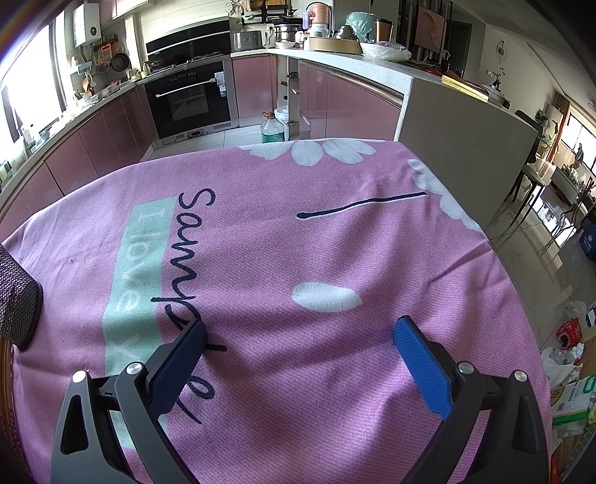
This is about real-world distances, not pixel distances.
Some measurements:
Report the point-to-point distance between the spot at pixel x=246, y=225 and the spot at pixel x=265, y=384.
roughly 10.0 cm

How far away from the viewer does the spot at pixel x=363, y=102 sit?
roughly 43.7 cm

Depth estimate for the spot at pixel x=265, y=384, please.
roughly 9.1 cm

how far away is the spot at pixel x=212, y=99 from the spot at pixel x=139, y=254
roughly 217.1 cm

